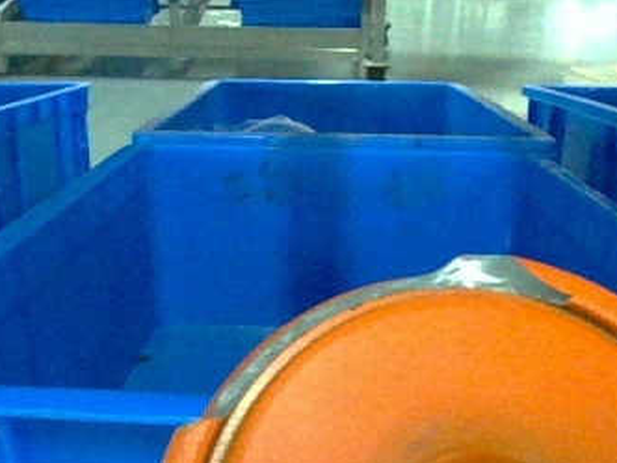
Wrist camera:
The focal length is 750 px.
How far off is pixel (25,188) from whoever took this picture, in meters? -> Its depth is about 0.837 meters.
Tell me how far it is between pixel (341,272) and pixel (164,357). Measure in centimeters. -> Somewhere around 16.2 centimeters.
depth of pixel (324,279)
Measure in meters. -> Its depth is about 0.629 meters.
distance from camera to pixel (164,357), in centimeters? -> 58.4 centimeters.
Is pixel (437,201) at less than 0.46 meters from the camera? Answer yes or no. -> no
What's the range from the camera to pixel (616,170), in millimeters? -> That's 774 millimeters.
